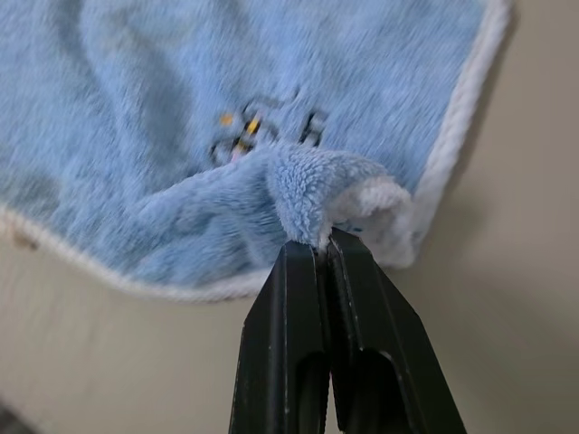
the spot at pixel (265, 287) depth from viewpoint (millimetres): 73
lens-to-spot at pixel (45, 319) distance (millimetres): 174
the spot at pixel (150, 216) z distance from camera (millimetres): 128
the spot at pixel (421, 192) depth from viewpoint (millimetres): 124
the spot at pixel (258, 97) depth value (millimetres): 142
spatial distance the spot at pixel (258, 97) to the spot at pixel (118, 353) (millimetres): 124
